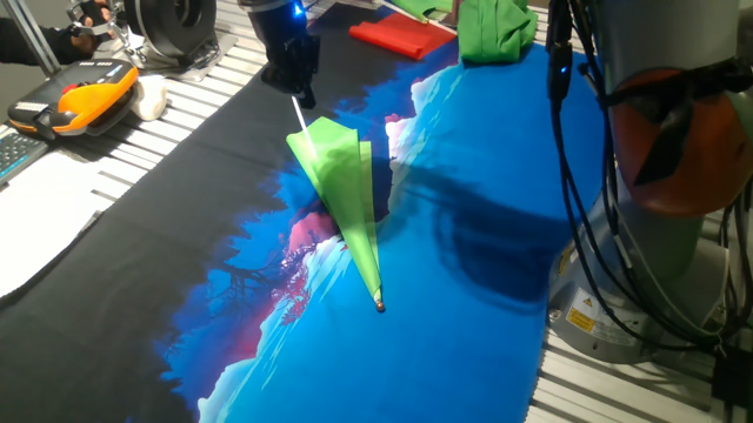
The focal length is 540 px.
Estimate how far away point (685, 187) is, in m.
0.482
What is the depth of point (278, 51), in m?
0.734
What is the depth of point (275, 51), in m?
0.733
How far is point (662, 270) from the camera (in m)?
0.641
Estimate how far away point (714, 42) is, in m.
0.442
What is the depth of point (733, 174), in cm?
46.8
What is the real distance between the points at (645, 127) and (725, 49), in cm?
8.4
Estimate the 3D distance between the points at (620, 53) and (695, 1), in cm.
6.9
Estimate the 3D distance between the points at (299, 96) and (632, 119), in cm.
47.4
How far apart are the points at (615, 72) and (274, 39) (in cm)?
43.2
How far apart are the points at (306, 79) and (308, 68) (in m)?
0.016
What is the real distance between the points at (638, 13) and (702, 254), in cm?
32.9
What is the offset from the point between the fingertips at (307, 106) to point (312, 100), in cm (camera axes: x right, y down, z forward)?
0.8, -0.8, -0.7
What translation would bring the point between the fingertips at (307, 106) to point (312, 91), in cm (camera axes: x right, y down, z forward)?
0.9, -2.0, -1.6
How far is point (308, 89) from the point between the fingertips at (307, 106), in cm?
2.9
